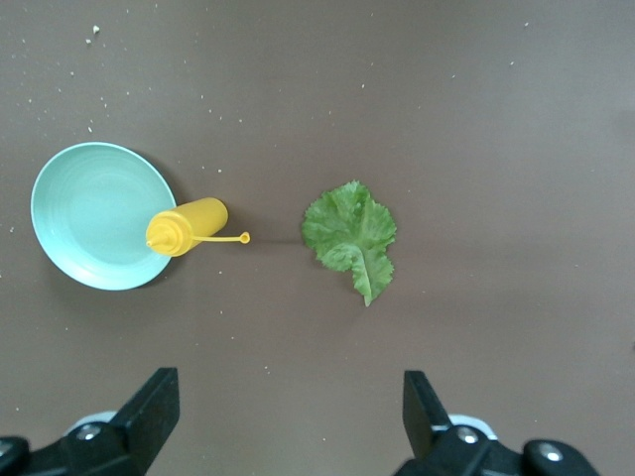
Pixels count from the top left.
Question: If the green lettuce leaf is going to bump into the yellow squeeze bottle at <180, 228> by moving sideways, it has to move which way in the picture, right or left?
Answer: Left.

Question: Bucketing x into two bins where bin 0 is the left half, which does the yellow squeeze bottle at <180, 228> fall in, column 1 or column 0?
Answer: Column 0.

